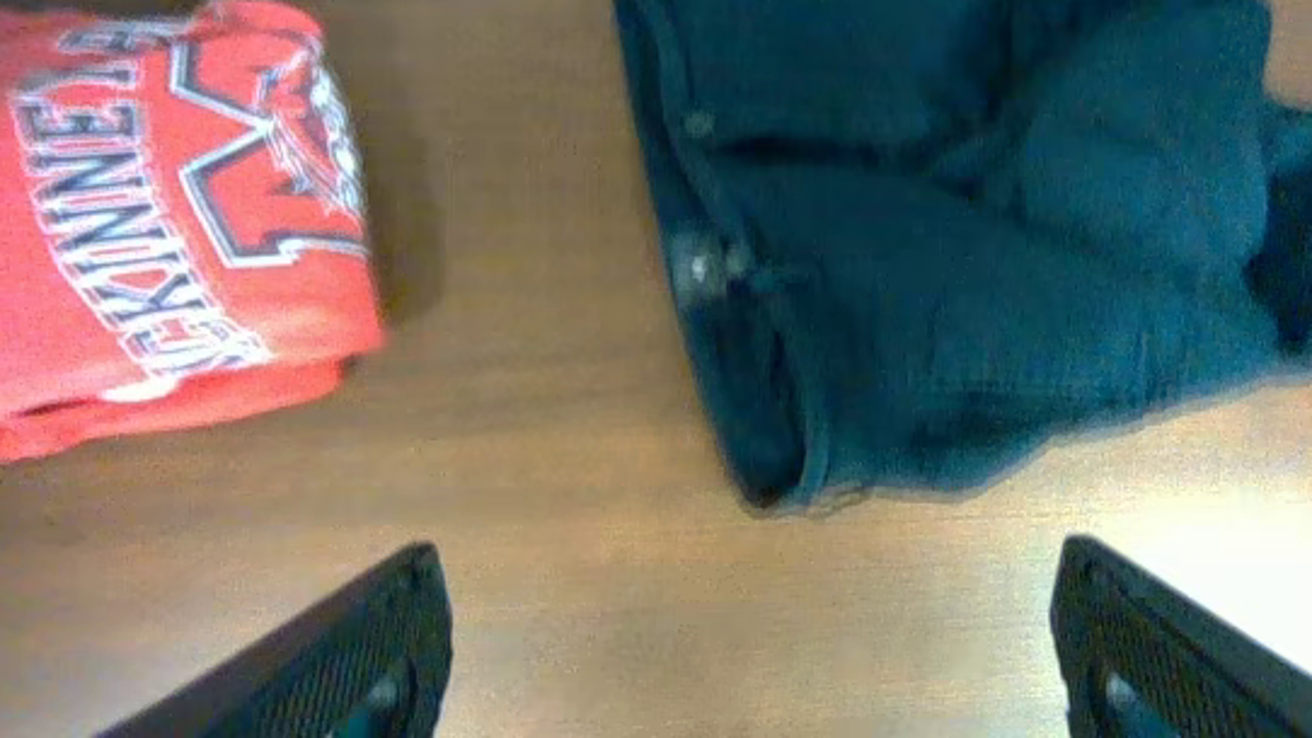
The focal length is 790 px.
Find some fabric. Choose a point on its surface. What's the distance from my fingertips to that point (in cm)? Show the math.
Where the fingertips would meet: at (750, 582), depth ≈ 9.5 cm
Fabric: at (1015, 231), depth ≈ 42.9 cm
Forward = object depth − fingertip depth = 42.9 − 9.5 = 33.4 cm
Right of the fingertips ≈ 14.1 cm
Down from the fingertips ≈ -7.4 cm
Distance = √(forward² + right² + down²) = √(33.4² + 14.1² + (-7.4)²) = 37.0 cm
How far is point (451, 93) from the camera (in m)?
0.47
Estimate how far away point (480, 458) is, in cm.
44.1
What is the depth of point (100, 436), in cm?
41.7
